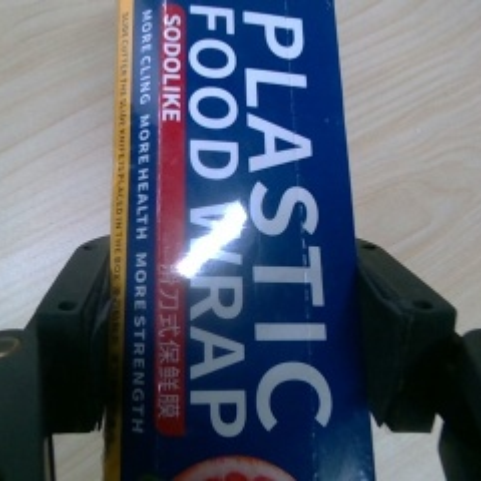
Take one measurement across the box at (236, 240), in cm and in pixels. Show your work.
Real span ≈ 5.0 cm
Edges: (113, 240), (353, 240)
Span in the image = 353 − 113 = 240 px
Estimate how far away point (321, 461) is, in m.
0.08
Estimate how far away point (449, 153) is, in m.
0.24
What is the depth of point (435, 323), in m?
0.07
